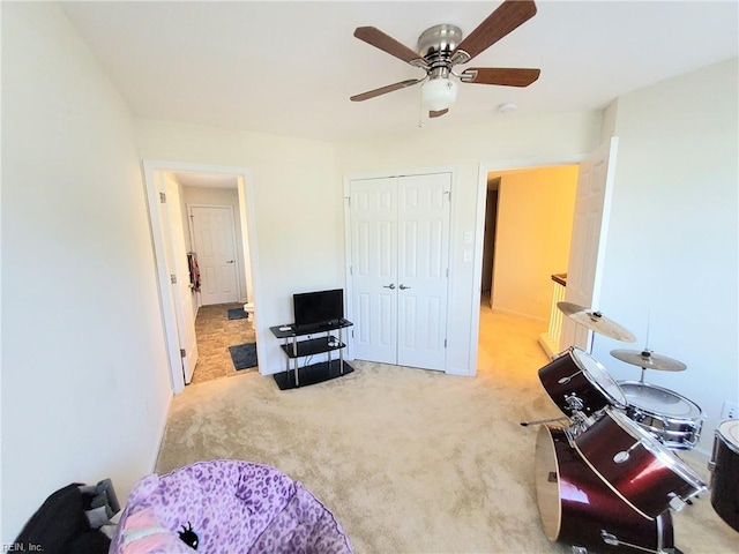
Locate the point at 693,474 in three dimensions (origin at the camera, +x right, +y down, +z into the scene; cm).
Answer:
(113, 69, 109)

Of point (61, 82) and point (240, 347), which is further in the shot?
point (240, 347)

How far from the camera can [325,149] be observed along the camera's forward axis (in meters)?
3.24

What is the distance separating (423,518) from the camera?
5.32 ft

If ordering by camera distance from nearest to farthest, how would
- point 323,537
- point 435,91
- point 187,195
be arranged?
point 323,537
point 435,91
point 187,195

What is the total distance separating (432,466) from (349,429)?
664mm

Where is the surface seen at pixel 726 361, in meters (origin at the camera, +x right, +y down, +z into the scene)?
(2.22, 0.53, 1.93)

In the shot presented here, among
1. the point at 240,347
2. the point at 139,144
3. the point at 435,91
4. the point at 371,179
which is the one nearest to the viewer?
the point at 435,91

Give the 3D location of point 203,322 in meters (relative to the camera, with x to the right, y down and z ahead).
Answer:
(-2.69, 0.74, 5.04)

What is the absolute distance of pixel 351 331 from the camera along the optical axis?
355cm

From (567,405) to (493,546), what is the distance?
81cm

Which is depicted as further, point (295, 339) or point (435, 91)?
point (295, 339)

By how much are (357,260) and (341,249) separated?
22cm

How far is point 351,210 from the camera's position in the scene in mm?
3320

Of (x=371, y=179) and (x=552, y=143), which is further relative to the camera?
(x=371, y=179)

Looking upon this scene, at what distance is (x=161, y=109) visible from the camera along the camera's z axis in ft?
7.63

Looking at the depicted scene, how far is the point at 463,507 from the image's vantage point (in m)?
1.69

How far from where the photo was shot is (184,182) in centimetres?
543

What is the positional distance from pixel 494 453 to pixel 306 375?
1.86 metres

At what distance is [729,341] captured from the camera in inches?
75.1

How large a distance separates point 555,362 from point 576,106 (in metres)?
1.99

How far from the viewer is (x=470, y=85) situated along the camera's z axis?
2045 mm

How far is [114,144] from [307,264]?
1805mm
